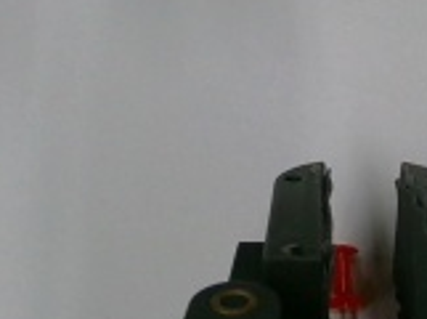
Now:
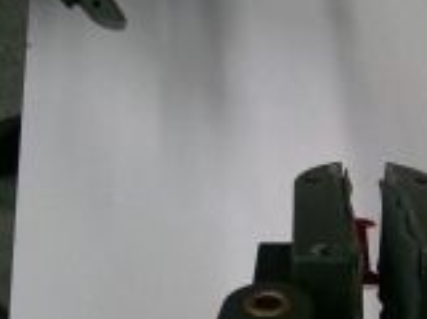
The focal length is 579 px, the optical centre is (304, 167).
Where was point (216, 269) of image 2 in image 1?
[233, 204]
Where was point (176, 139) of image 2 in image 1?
out of view
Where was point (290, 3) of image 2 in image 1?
out of view
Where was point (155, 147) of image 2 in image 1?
out of view
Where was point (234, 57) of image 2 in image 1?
out of view
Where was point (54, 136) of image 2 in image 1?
out of view
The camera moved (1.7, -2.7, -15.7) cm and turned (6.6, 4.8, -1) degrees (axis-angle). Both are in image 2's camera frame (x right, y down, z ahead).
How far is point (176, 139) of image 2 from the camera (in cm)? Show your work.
Match in image 1: out of view, so can't triangulate
Estimated depth ≈ 31.3 cm
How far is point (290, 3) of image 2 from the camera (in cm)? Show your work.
Match in image 1: out of view, so can't triangulate
Estimated depth ≈ 34.2 cm
